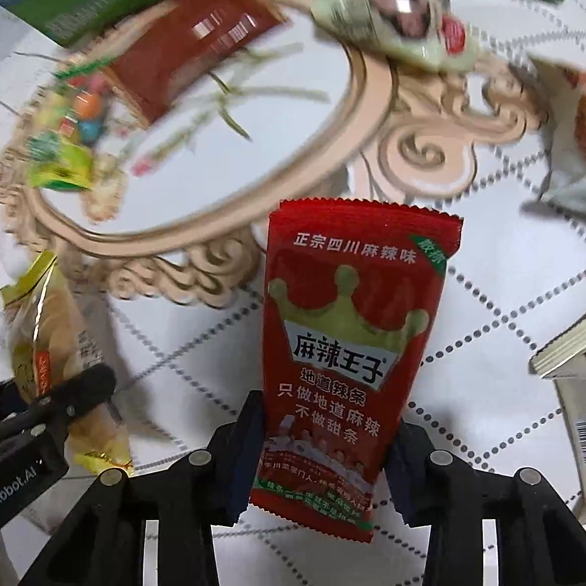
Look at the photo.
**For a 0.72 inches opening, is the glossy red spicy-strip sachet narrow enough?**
nope

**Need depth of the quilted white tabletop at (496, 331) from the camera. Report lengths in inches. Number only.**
5.0

